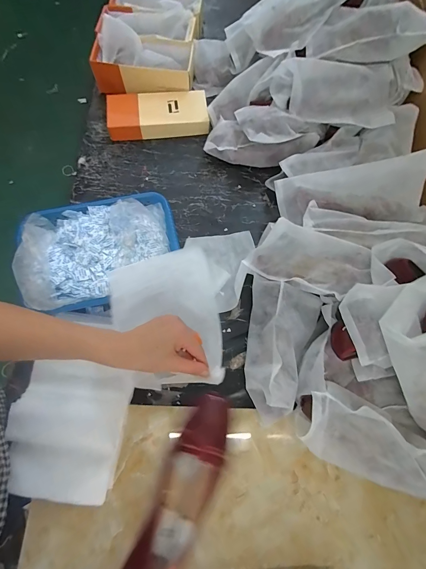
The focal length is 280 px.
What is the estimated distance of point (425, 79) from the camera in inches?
27.75

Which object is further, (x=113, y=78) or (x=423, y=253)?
(x=113, y=78)

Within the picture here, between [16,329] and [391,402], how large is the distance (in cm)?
62.4

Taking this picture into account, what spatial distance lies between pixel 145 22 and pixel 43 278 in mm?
843

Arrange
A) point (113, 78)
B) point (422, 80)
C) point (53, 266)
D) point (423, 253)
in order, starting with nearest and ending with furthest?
point (423, 253)
point (53, 266)
point (422, 80)
point (113, 78)

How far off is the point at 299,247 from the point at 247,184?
274 mm

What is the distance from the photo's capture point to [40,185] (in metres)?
2.308

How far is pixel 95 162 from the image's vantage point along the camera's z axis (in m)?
0.774

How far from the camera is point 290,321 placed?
1.884ft

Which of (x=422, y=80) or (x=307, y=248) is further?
(x=422, y=80)

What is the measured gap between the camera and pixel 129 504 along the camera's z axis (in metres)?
0.509

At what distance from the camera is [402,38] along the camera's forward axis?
2.131ft

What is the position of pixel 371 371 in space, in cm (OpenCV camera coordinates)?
(28.1, 15.4, 50.1)

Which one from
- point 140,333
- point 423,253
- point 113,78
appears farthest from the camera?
point 113,78

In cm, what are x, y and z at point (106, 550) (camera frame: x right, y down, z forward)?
(-18.0, 45.1, 47.9)

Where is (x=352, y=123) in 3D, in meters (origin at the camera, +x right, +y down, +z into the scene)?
(0.358, -0.413, 0.723)

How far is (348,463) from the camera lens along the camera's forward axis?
49.0cm

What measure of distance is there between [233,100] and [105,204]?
44.9cm

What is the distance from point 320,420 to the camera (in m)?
0.474

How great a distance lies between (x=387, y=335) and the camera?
43.1 centimetres

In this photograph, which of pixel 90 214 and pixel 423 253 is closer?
pixel 423 253

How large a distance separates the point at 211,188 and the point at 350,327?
1.639ft

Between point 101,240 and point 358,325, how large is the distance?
20.79 inches
